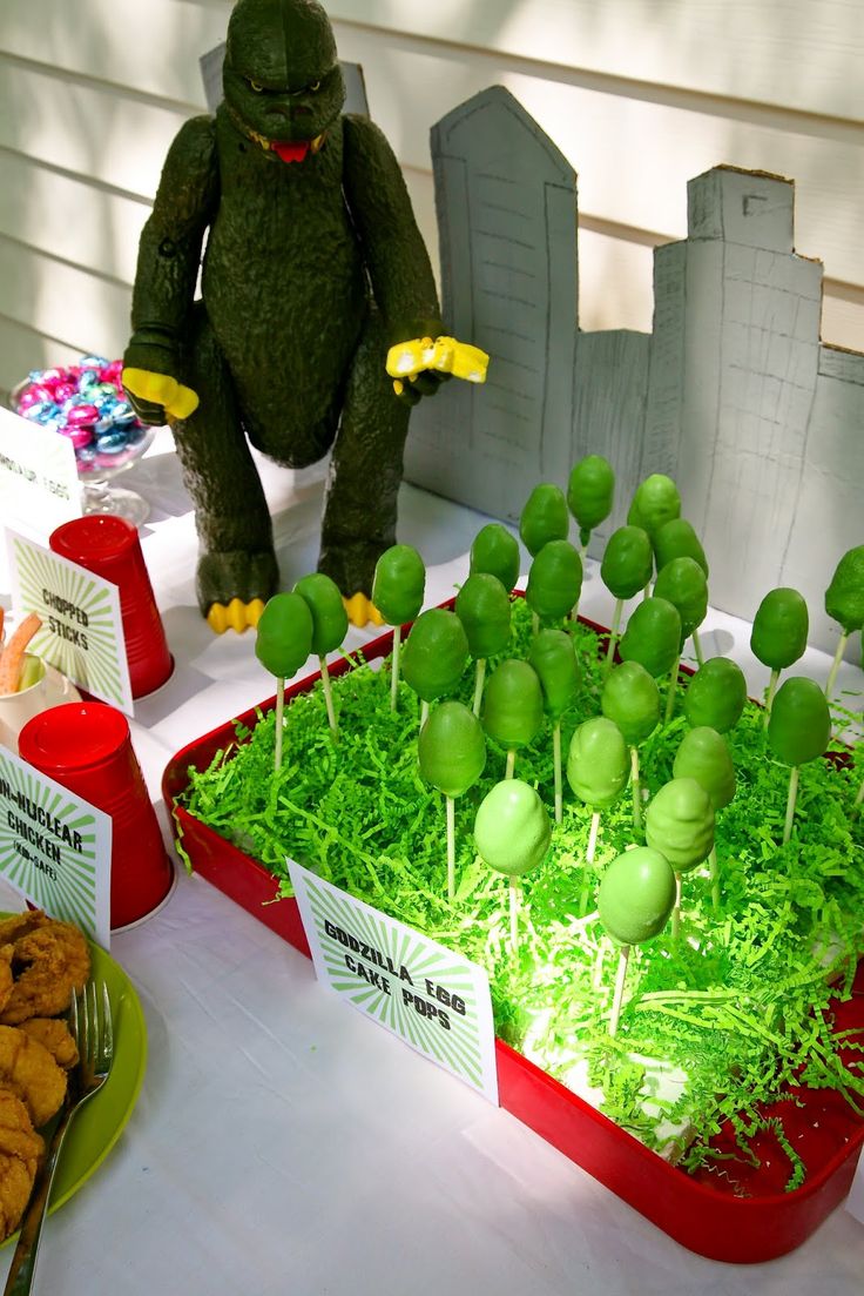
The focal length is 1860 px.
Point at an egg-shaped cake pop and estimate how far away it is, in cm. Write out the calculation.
Pixel: (512, 828)
Edge pixels: (511, 779), (514, 877)
Span in the image = √((514 - 511)² + (877 - 779)²) = 98 px
Actual span ≈ 4.4 cm
Distance = focal length × actual span / span in the image = 1860 × 4.4 / 98 = 83.5 cm
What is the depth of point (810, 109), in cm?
106.8
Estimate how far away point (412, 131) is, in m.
1.29
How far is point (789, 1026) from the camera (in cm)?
88.7
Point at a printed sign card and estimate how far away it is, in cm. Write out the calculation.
Pixel: (402, 979)
Edge pixels: (288, 865), (495, 1067)
Span in the image = √((495 - 288)² + (1067 - 865)²) = 289 px
Actual span ≈ 13.9 cm
Distance = focal length × actual span / span in the image = 1860 × 13.9 / 289 = 89.5 cm
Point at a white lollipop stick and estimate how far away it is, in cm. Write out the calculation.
Pixel: (451, 847)
Edge pixels: (451, 797), (451, 902)
Span in the image = 902 - 797 = 105 px
Actual span ≈ 5.2 cm
Distance = focal length × actual span / span in the image = 1860 × 5.2 / 105 = 92.1 cm
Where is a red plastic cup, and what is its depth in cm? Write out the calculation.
Pixel: (109, 790)
Edge pixels: (62, 706), (159, 904)
Span in the image = √((159 - 62)² + (904 - 706)²) = 220 px
Actual span ≈ 11.4 cm
Distance = focal length × actual span / span in the image = 1860 × 11.4 / 220 = 96.4 cm
